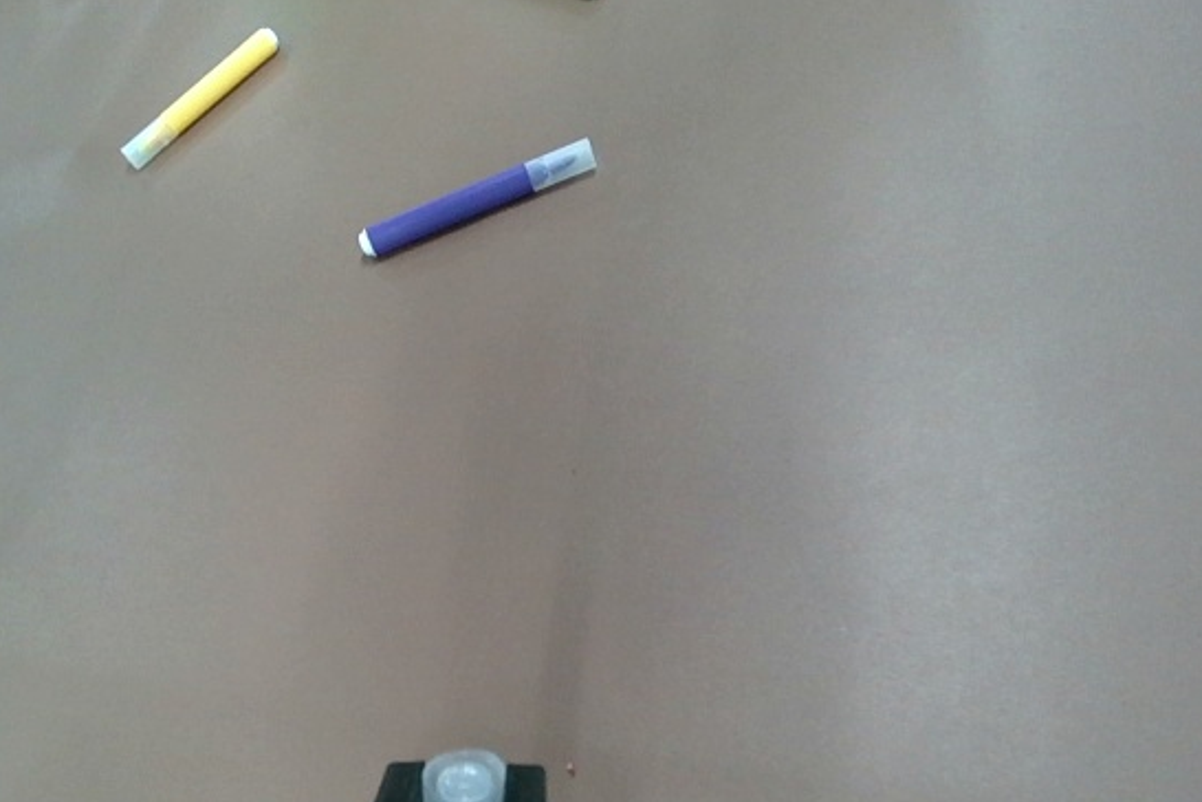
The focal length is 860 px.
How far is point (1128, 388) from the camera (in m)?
0.31
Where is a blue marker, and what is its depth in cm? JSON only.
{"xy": [549, 170], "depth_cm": 44.1}
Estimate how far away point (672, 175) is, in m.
0.43
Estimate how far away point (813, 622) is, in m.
0.31
